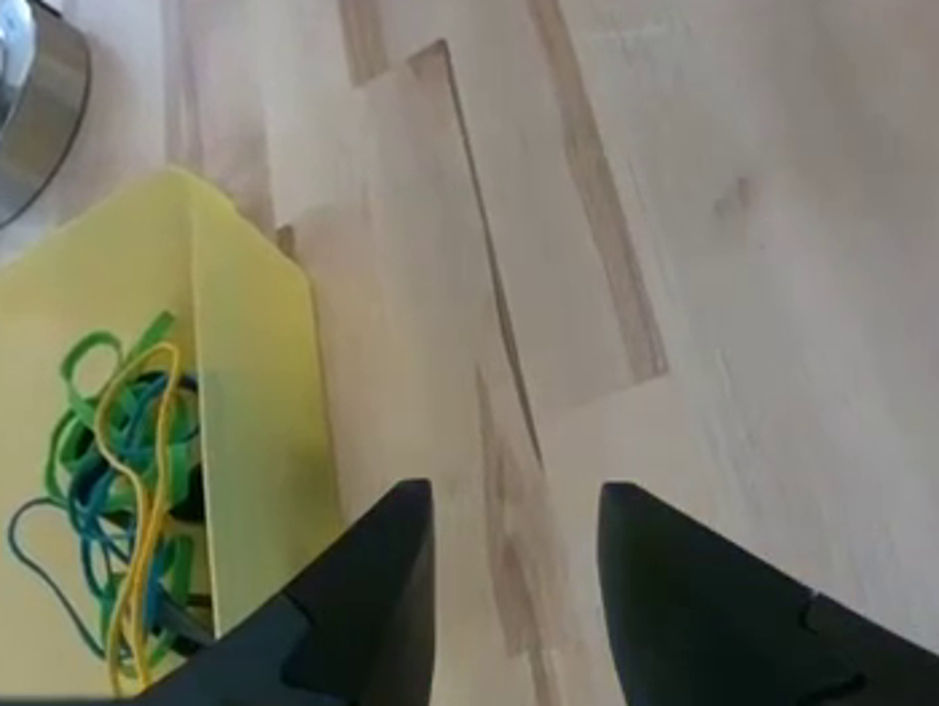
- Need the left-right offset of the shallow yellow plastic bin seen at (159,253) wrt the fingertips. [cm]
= left: 11.3
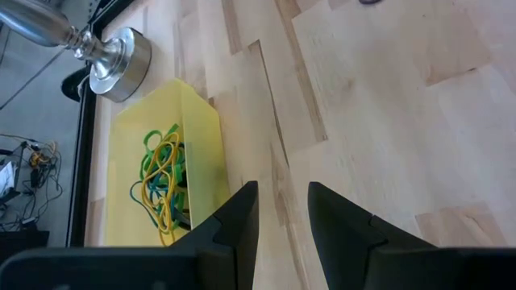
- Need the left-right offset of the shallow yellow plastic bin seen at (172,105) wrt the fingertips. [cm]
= left: 11.5
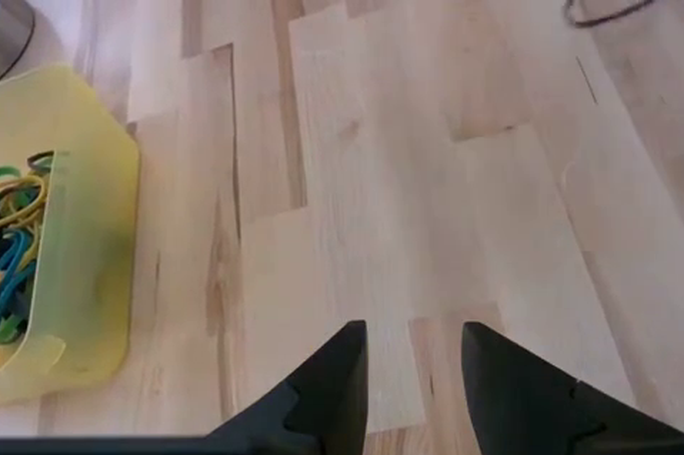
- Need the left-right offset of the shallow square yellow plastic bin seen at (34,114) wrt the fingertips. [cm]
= left: 23.0
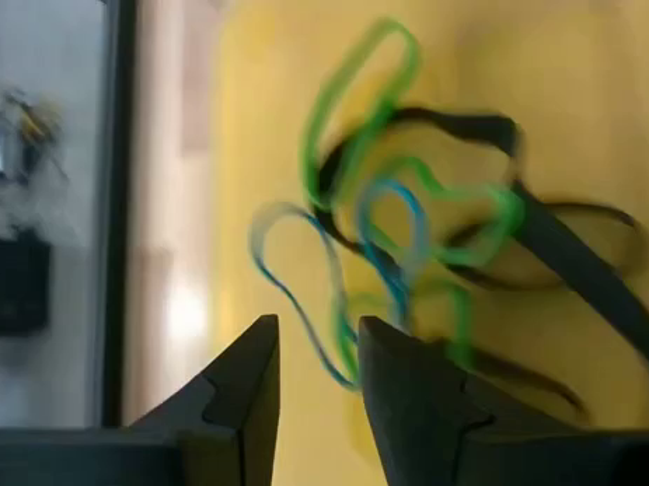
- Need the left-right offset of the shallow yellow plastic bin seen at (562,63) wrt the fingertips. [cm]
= right: 8.3
